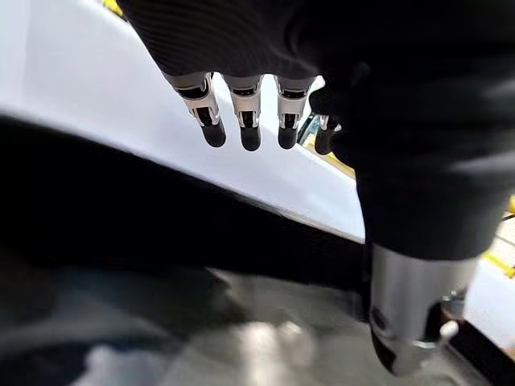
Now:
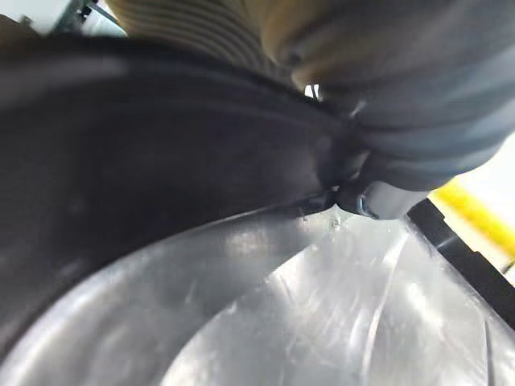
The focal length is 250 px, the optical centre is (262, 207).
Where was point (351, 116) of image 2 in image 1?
moved
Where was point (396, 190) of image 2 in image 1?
moved
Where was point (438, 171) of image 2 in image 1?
moved
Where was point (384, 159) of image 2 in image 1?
moved
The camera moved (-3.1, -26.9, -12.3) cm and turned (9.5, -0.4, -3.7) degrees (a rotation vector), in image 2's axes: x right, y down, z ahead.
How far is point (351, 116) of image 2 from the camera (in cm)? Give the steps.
Match in image 1: it moved, so can't triangulate
Depth by eye ~ 9.9 cm
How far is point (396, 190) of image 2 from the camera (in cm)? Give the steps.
Match in image 1: it moved, so can't triangulate
Depth by eye ~ 11.8 cm
